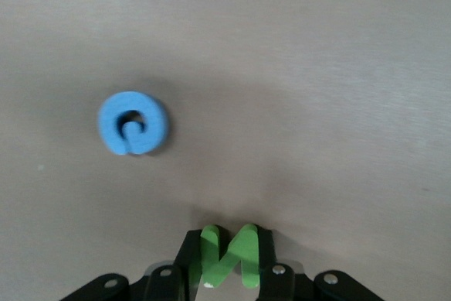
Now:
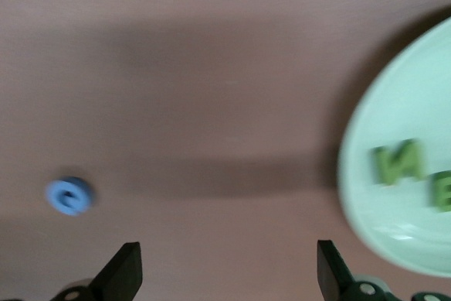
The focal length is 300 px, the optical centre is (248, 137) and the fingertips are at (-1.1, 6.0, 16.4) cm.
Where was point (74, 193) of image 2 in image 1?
[148, 118]
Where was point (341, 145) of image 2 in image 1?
out of view
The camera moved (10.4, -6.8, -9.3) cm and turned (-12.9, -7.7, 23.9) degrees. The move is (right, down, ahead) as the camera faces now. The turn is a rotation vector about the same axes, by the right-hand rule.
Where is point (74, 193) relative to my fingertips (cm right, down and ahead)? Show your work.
Match in image 1: (148, 118)
Lens distortion: small
Corrected for the turn = (148, 118) rotated by (12.9, 7.7, -23.9) degrees = (175, 86)
Disparity in y = 86 - 193 = -107 px
Pixels from centre = 86 - 137 = -51 px
Depth = (focal length * move down - pixels from centre * move ahead) / disparity = (300 * (-6.8) - (-51) * (-9.3)) / (-107) = (-2040 - 474.3) / (-107) = -2514.3 / (-107) = 23.5 cm
Right of the camera: about -13.8 cm
Down from the camera: about 4.4 cm
Offset = (right, down, depth) - fingertips = (-13.8, 4.4, 23.5) - (-1.1, 6.0, 16.4) = (-12.7, -1.6, 7.1) cm
Would closing now pinch that exact spot? no
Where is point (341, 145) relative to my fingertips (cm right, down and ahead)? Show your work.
Match in image 1: out of view, so can't triangulate
Estimated depth: about 21.7 cm
Right of the camera = (x - centre x) * depth / focal length = (341 - 248) * 21.7 / 300 = 6.7 cm
Down from the camera = (y - centre y) * depth / focal length = (145 - 137) * 21.7 / 300 = 0.6 cm
Offset = (right, down, depth) - fingertips = (6.7, 0.6, 21.7) - (-1.1, 6.0, 16.4) = (7.8, -5.4, 5.3) cm
Would closing now pinch that exact spot? no
